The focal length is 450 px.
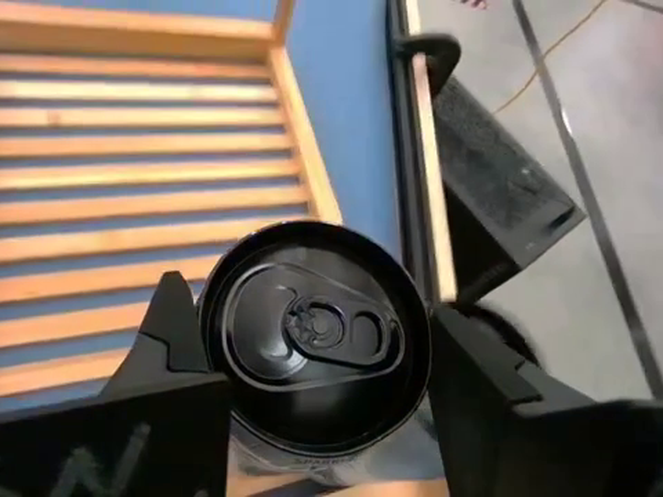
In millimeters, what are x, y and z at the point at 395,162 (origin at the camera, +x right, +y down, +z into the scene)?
(57, -78, 409)

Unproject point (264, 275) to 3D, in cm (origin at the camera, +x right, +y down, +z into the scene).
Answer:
(-1.6, 0.7, 10.8)

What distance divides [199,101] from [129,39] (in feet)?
0.241

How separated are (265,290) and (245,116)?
300 mm

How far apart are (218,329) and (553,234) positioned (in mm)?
843

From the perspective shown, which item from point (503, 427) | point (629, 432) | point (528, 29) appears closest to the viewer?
point (629, 432)

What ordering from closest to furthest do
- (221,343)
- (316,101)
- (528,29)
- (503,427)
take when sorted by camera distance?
1. (503,427)
2. (221,343)
3. (316,101)
4. (528,29)

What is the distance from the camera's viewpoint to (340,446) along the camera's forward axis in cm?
9.5

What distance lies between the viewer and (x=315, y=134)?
396 millimetres

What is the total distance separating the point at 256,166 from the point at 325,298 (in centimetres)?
26.5

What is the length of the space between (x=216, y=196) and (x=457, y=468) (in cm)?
27.6

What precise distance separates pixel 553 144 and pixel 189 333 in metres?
2.182

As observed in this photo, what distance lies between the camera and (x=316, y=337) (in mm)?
103

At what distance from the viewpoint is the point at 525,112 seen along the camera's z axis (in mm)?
2024

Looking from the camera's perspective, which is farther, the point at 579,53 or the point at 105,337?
the point at 579,53

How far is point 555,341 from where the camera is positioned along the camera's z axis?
145.8 cm

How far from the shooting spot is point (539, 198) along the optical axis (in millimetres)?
857

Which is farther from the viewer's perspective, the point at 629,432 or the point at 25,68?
the point at 25,68

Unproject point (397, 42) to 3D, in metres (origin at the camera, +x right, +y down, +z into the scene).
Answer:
(0.066, -0.212, 0.461)

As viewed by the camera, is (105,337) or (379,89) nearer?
(105,337)

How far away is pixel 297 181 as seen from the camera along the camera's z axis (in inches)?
14.18

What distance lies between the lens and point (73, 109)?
0.326 metres

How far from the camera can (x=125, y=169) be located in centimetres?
31.6
